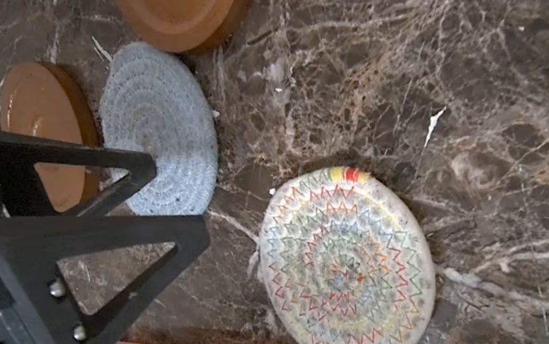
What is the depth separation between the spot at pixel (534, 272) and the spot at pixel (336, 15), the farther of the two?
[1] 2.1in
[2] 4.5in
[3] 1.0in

[1] 2.1in

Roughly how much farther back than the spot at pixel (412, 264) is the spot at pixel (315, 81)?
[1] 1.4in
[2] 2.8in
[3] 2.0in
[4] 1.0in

[1] 1.4in

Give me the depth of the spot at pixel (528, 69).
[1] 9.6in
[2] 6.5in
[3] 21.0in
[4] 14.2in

[2] 6.5in

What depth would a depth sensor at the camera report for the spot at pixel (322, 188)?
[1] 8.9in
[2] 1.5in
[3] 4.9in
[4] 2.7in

[1] 8.9in

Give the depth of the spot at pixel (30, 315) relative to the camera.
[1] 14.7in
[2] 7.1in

[2] 7.1in

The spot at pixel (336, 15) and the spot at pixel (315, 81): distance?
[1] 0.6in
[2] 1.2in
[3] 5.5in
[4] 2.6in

[2] 1.2in

